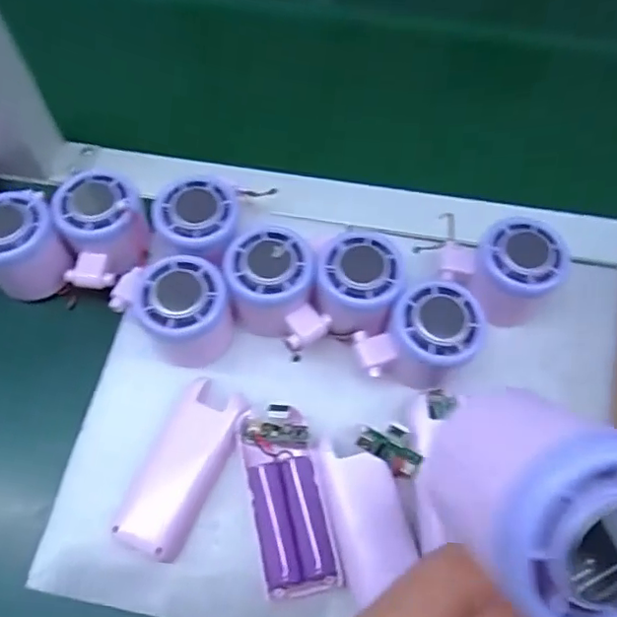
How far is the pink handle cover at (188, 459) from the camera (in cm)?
34.6
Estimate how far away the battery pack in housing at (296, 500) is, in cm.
33.5
